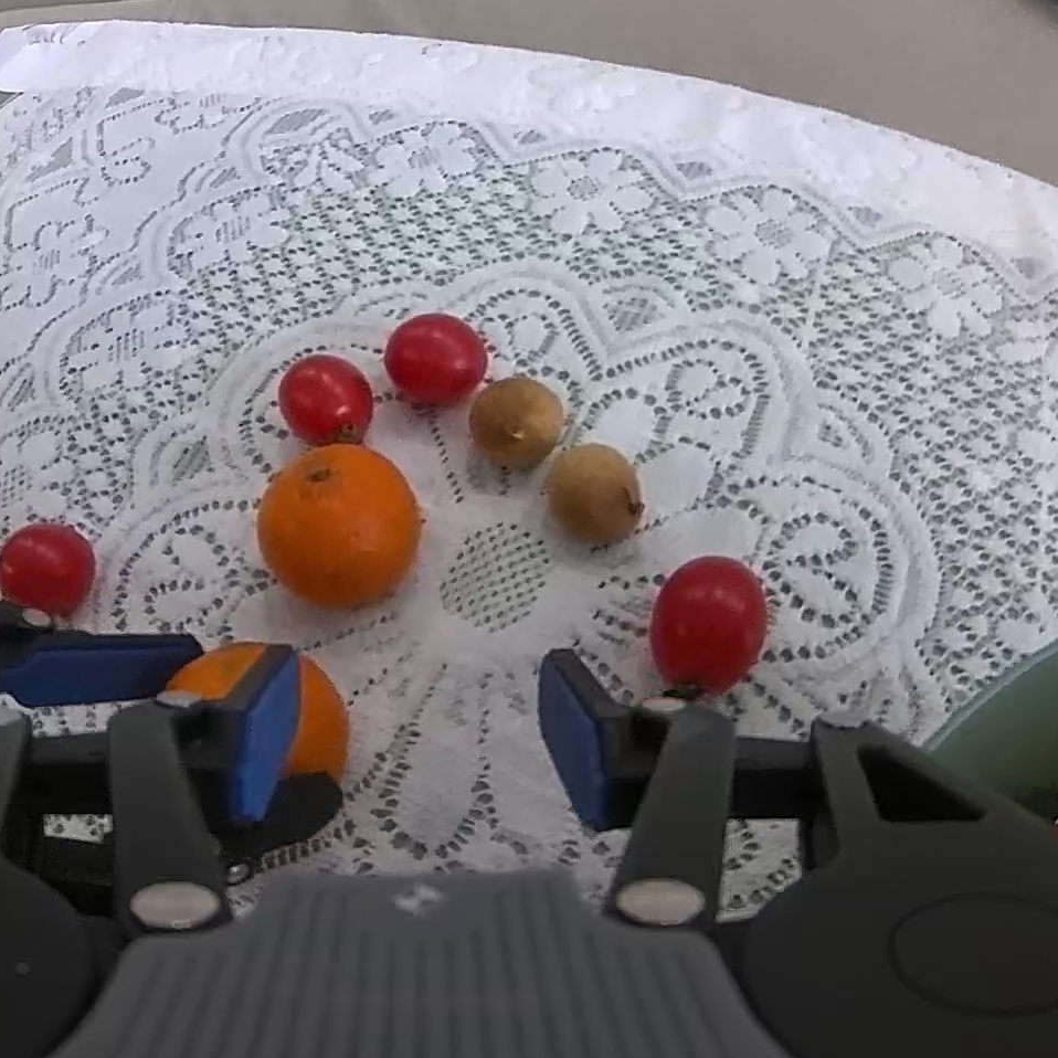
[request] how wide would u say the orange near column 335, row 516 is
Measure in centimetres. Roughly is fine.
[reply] Looks like 4 centimetres.
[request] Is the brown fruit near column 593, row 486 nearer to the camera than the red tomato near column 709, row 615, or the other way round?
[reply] That would be the red tomato.
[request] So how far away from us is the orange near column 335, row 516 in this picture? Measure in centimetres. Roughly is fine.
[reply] Around 21 centimetres.
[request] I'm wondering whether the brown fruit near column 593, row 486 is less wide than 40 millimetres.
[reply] Yes.
